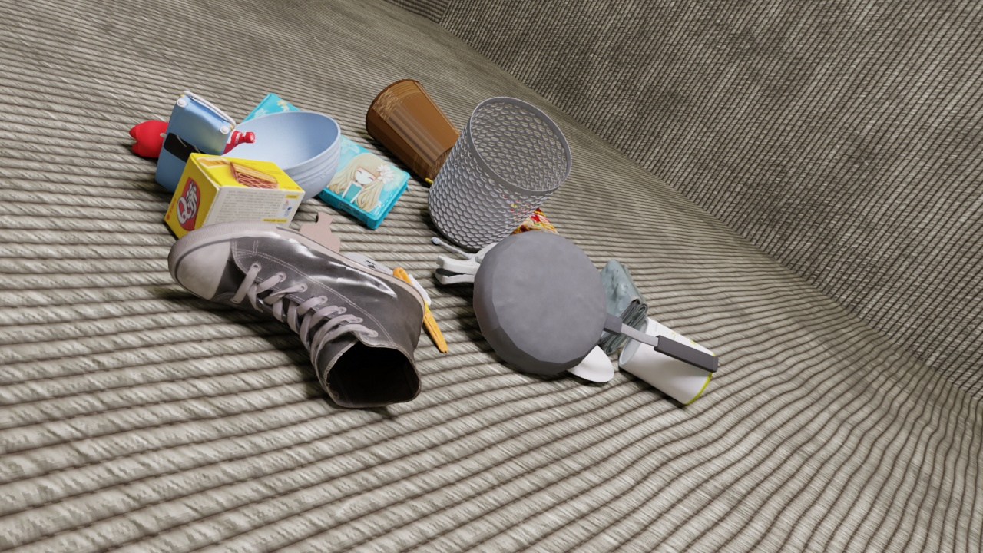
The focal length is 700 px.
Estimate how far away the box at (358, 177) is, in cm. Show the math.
Edges: (246, 116), (394, 204)
Actual span across the view ≈ 24.2 cm
Span in pixels = √((394 - 246)² + (204 - 116)²) = 172 px
Depth = focal length · actual span / span in pixels = 700 · 24.2 / 172 = 98.5 cm
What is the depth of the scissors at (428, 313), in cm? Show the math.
Edges: (397, 266), (448, 351)
Actual span across the view ≈ 11.3 cm
Span in pixels = √((448 - 397)² + (351 - 266)²) = 99 px
Depth = focal length · actual span / span in pixels = 700 · 11.3 / 99 = 79.9 cm
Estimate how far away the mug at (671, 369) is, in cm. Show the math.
Edges: (627, 341), (706, 387)
Actual span across the view ≈ 12.6 cm
Span in pixels = √((706 - 627)² + (387 - 341)²) = 91 px
Depth = focal length · actual span / span in pixels = 700 · 12.6 / 91 = 96.9 cm
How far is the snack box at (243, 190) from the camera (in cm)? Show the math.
Edges: (174, 193), (298, 208)
Actual span across the view ≈ 12.8 cm
Span in pixels = √((298 - 174)² + (208 - 193)²) = 125 px
Depth = focal length · actual span / span in pixels = 700 · 12.8 / 125 = 71.7 cm
